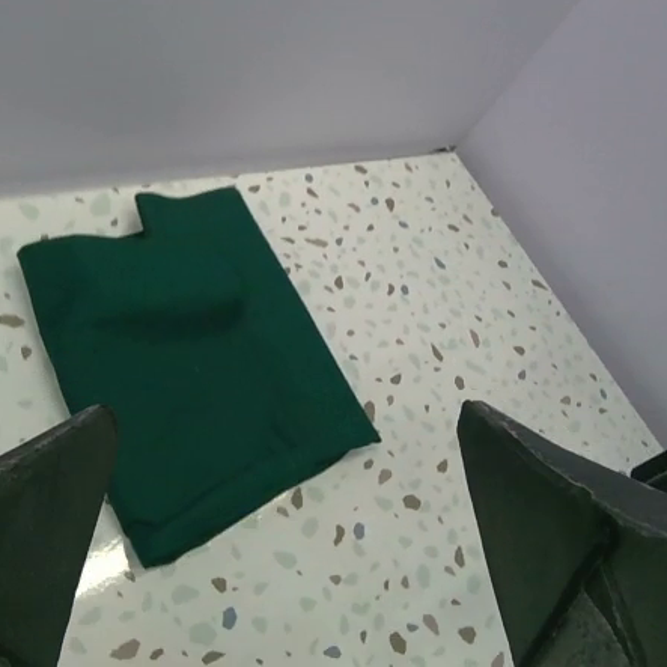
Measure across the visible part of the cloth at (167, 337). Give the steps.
Real span ≈ 28.7 cm
Edges: (111, 238), (263, 504)
Span in pixels = √((263 − 111)² + (504 − 238)²) = 306 px
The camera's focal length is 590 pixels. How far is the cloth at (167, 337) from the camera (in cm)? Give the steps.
Depth = focal length × real span ÷ span in pixels = 590 × 28.7 ÷ 306 = 55.3 cm
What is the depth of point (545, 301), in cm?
87.5
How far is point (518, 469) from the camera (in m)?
0.106
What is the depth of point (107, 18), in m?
0.479
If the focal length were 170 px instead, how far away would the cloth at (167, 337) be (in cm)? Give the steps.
Depth = focal length × real span ÷ span in pixels = 170 × 28.7 ÷ 306 = 15.9 cm
